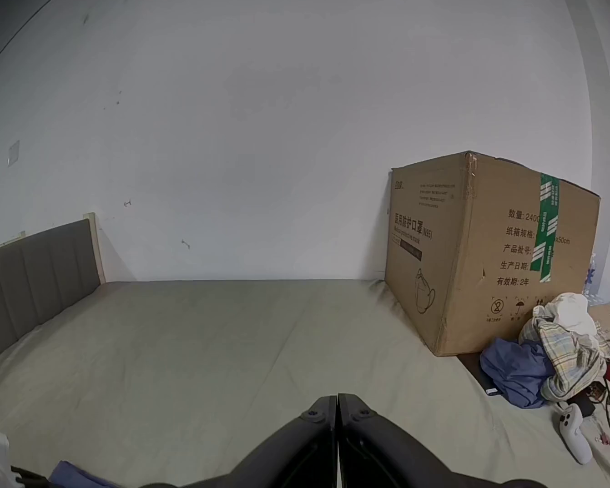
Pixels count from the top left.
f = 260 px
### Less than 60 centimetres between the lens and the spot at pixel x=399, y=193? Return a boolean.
False

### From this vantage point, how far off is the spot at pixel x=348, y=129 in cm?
102.5 centimetres.

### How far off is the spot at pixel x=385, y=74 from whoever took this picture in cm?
95.9 centimetres.

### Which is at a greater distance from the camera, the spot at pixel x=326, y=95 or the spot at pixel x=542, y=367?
The spot at pixel x=326, y=95.

